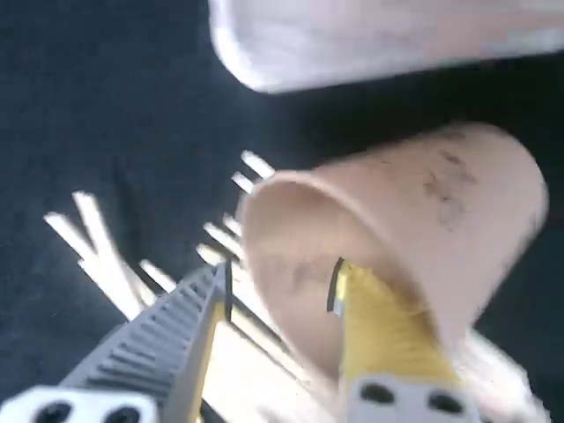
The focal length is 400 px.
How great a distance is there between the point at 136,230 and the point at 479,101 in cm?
15.6

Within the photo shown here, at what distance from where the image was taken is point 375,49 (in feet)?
0.512

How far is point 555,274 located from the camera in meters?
0.198

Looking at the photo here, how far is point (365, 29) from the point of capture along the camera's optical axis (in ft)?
0.502

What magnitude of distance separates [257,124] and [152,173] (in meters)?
0.049

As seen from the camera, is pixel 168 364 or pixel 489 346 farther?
pixel 489 346

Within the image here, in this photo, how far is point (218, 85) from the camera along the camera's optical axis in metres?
0.156

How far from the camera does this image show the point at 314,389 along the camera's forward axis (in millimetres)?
211

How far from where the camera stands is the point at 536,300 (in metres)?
0.202

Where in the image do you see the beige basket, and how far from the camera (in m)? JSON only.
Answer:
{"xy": [370, 36], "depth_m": 0.154}

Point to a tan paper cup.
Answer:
(414, 221)

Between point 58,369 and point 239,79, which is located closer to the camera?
point 239,79

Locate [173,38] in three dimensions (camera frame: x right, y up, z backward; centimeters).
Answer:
(-4.0, 6.5, -15.0)

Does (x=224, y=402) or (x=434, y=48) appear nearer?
(x=434, y=48)

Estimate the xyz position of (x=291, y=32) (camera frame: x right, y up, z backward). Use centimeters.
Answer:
(0.4, 6.8, -15.1)

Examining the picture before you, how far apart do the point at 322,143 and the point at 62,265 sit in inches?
5.03

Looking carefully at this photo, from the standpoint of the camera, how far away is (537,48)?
6.24 inches

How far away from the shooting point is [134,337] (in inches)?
3.60

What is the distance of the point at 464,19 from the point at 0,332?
0.805 feet
